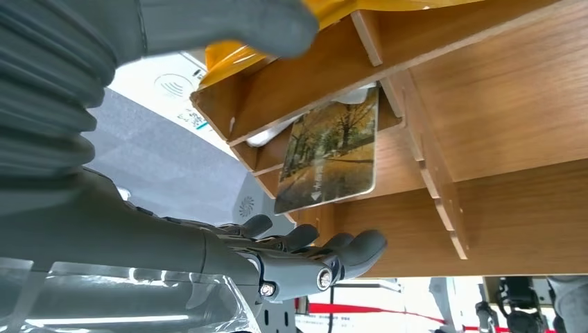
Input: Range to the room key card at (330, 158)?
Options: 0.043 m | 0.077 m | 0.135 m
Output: 0.135 m
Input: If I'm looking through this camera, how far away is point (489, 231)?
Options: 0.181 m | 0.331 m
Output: 0.181 m
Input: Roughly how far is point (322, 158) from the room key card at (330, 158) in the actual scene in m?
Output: 0.005 m
